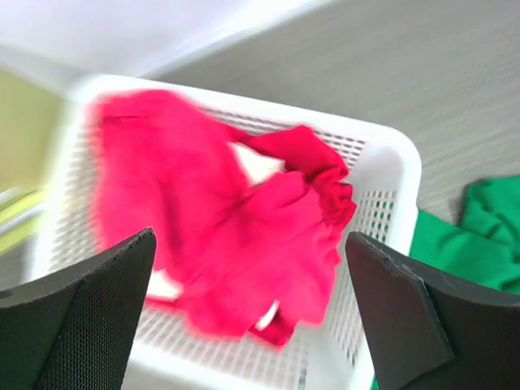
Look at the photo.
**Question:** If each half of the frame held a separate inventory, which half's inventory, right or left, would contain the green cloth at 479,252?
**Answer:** right

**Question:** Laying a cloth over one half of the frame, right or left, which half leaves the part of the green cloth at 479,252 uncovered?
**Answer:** left

